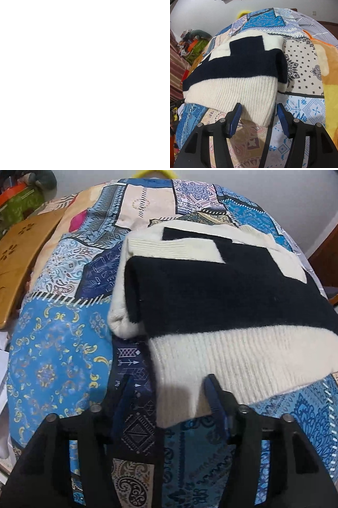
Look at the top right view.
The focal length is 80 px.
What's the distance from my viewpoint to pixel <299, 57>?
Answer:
about 7.5 in
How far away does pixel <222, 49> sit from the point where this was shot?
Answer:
about 9.0 in
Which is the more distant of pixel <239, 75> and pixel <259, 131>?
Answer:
pixel <239, 75>
